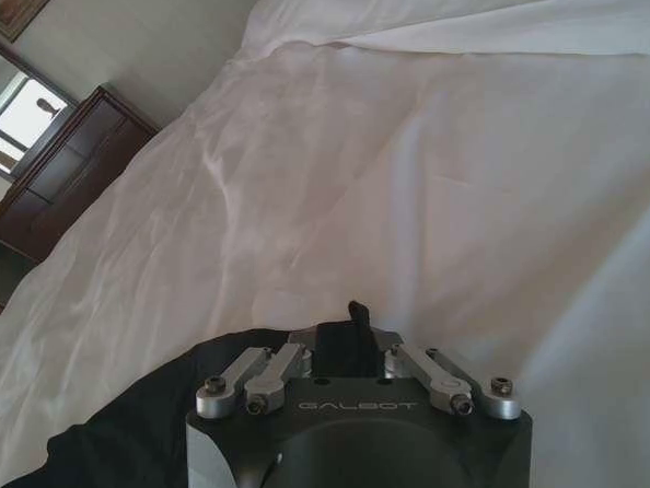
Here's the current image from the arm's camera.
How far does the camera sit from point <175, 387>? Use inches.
12.4
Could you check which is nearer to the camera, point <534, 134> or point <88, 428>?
point <534, 134>
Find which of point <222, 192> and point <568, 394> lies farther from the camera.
point <222, 192>
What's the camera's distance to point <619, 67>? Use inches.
8.0
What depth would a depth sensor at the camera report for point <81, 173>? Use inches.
99.8
